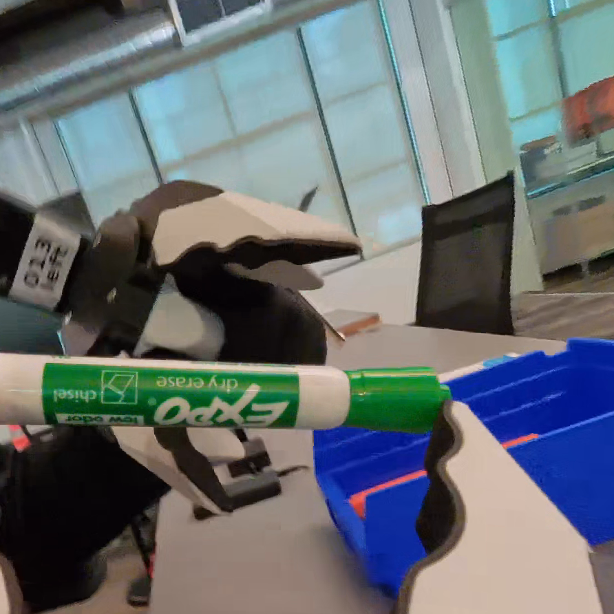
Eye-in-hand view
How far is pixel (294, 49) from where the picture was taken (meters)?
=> I'd estimate 5.592 meters.
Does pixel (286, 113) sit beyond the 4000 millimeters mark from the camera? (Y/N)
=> Y
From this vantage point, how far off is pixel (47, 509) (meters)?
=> Somewhere near 0.377 meters.
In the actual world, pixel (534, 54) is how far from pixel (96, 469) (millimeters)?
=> Around 5878 millimeters.
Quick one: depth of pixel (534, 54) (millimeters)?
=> It's roughly 5581 millimeters from the lens.
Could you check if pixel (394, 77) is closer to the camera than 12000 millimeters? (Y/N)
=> Y
